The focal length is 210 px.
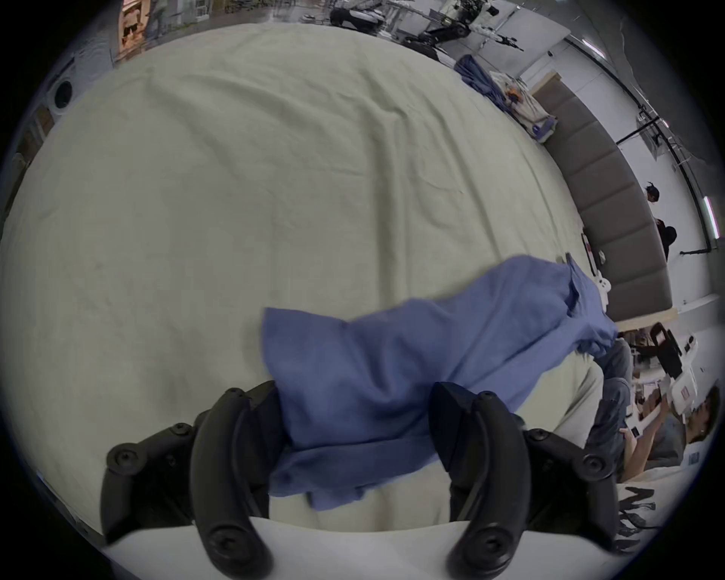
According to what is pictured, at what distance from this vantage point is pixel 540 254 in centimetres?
25.6

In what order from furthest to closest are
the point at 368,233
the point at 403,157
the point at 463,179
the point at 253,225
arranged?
the point at 463,179 > the point at 403,157 > the point at 368,233 > the point at 253,225

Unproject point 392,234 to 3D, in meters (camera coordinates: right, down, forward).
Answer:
(0.022, -0.042, 0.155)

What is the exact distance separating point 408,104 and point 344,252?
10.60 inches

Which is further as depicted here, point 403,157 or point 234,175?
point 403,157

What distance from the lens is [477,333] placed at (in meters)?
0.15

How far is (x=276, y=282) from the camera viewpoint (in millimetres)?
119

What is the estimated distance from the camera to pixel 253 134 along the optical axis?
13.4cm

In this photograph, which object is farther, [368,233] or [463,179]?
[463,179]

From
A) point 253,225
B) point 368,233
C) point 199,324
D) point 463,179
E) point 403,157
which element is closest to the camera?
point 199,324

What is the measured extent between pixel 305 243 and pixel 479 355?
0.501 ft

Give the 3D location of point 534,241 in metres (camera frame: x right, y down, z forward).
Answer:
(0.265, -0.076, 0.256)

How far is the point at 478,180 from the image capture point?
0.749ft

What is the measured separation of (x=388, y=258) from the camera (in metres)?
0.15

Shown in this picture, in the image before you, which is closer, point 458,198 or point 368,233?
point 368,233

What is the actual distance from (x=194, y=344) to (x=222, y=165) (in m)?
0.13

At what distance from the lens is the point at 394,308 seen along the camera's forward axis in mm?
138

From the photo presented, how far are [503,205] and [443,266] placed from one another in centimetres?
17.5

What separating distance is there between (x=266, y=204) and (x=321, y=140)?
83 millimetres

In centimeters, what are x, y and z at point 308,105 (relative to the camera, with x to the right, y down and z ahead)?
(-5.6, -19.1, 16.1)

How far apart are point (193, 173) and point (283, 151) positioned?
0.241 ft

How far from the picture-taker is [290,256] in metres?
0.12

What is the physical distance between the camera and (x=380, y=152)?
0.569 ft
